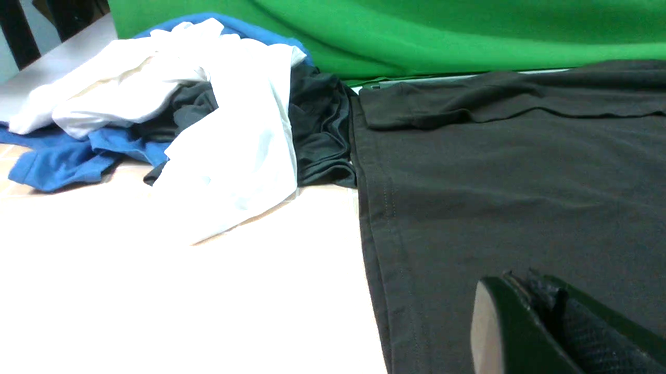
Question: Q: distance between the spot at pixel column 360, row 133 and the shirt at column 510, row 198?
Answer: Approx. 176 mm

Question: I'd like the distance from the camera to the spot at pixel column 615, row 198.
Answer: Approx. 371 mm

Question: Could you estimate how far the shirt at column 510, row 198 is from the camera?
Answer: Approx. 381 mm

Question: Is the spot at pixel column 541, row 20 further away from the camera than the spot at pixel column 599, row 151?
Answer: Yep

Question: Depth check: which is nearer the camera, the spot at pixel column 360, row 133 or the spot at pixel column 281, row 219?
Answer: The spot at pixel column 281, row 219

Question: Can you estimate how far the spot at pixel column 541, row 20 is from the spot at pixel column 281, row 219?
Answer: Approx. 437 mm

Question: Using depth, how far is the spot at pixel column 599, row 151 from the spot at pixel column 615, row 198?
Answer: Approx. 83 mm

